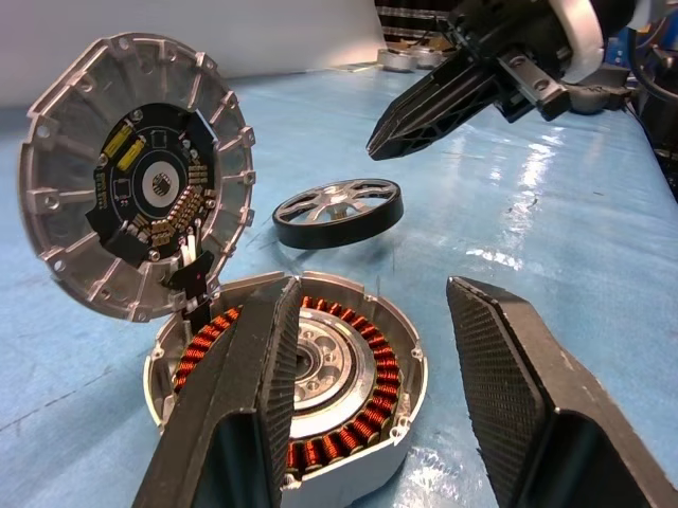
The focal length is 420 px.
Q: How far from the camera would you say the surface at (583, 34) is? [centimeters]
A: The depth is 17.5 cm.
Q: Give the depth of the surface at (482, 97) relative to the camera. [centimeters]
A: 20.5 cm.
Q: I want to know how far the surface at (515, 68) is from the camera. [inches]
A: I'd say 7.3 in.
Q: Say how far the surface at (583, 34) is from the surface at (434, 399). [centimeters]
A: Somewhere around 16.7 cm.
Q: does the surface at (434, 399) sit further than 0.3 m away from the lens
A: no
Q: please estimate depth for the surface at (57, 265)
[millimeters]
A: The camera is 107 mm from the surface at (57, 265).
